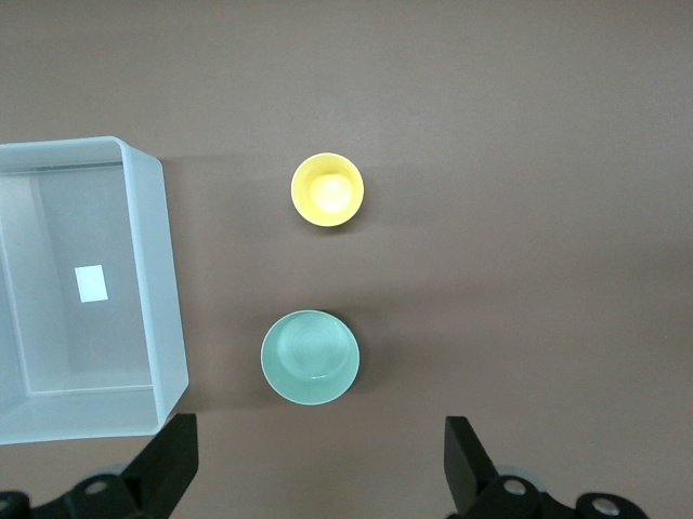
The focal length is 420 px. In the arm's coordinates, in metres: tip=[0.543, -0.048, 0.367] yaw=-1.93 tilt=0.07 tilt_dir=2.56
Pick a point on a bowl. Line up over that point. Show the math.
Bowl: at (309, 356)
Spot straight below the gripper: (346, 265)
Error right in the image ≈ -0.052 m
Error up in the image ≈ -0.121 m
Image right, in the arm's axes = (cos(yaw), sin(yaw)) = (cos(-1.93), sin(-1.93)) = (-0.352, -0.936)
Image up, in the arm's axes = (-sin(yaw), cos(yaw)) = (0.936, -0.352)
Move = error right × image right + error up × image up = -0.052 × (-0.352, -0.936) + (-0.121) × (0.936, -0.352) = (-0.095, 0.091) m
Target = tip + move = (0.543, -0.048) + (-0.095, 0.091) = (0.448, 0.043) m
Length of the move = √((-0.095)² + 0.091²) = 0.132 m
Lined up before moving (within 0.02 m)? 0.132 ≥ 0.02, so no
